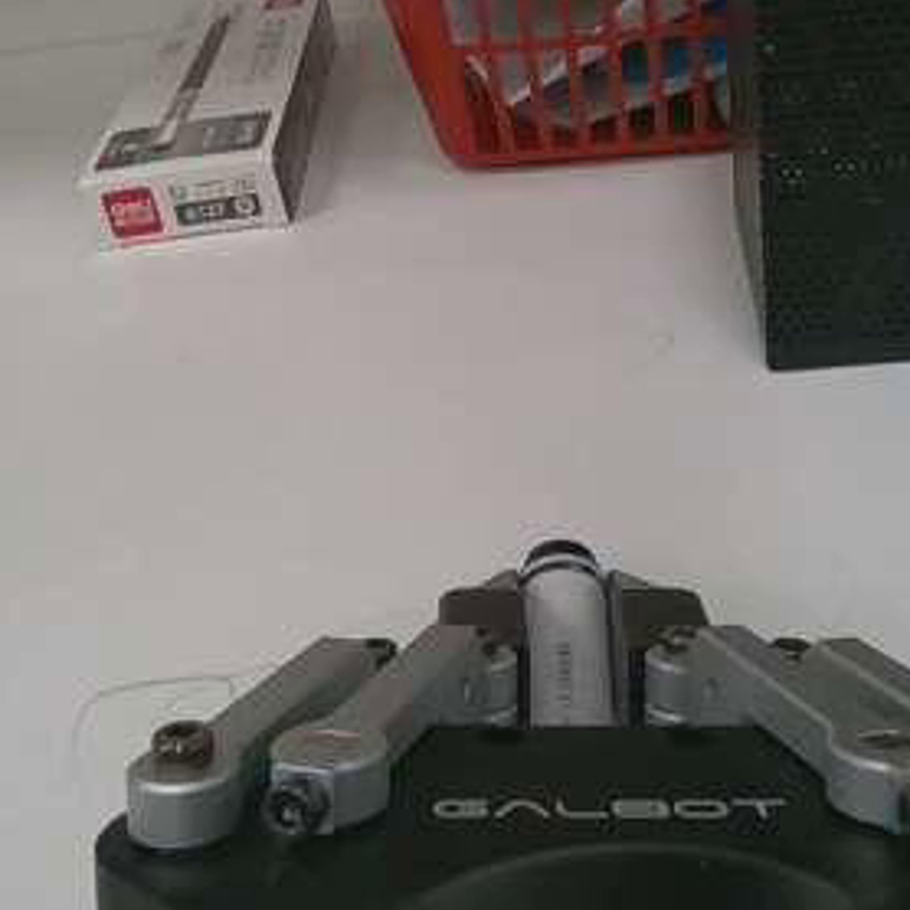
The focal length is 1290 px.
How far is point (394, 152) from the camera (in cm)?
40.0
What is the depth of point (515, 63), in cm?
35.0
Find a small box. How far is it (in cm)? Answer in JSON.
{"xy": [201, 155], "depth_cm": 36.4}
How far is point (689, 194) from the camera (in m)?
0.35
